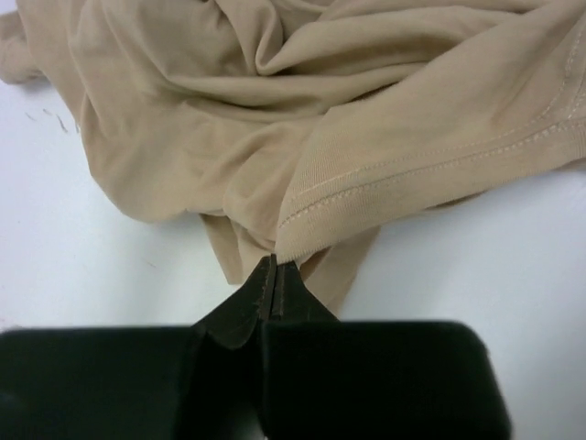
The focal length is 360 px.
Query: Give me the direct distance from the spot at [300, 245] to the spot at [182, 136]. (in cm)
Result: 13.4 cm
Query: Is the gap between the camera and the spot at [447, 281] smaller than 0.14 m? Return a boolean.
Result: False
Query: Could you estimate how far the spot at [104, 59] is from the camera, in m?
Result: 0.254 m
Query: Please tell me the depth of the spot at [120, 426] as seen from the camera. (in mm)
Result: 29 mm
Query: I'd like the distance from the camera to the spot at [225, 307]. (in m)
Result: 0.092 m
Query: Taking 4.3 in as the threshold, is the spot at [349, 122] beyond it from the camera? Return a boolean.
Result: True
